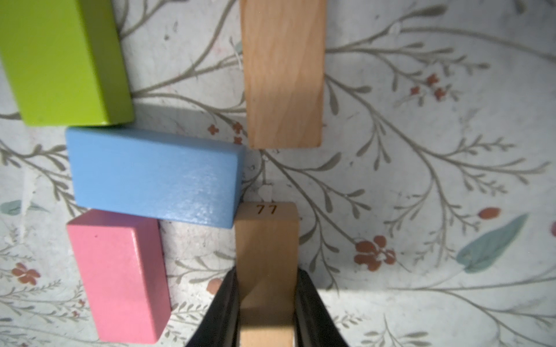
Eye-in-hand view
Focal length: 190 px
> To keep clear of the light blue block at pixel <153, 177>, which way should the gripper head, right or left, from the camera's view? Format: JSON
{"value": "right"}
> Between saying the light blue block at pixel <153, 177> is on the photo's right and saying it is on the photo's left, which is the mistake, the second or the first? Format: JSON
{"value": "the first"}
